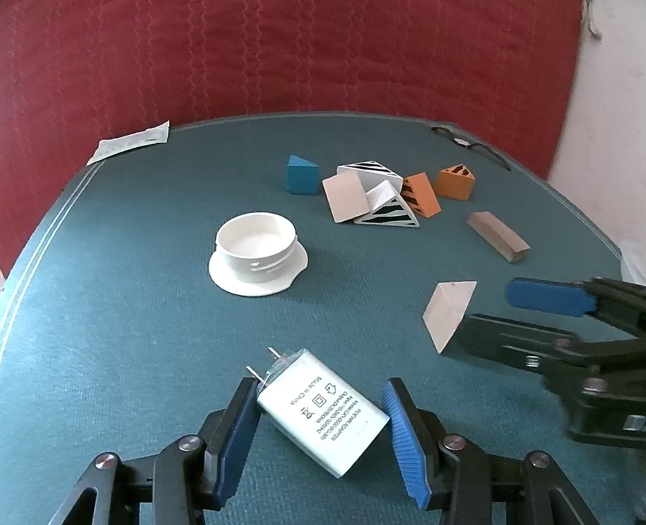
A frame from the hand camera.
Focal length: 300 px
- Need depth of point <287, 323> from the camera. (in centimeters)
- 16.0 cm
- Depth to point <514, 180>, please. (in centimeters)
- 39.7 cm
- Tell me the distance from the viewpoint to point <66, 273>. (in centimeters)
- 18.0 cm
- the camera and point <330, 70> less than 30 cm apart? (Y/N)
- N
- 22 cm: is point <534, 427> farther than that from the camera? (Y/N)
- N
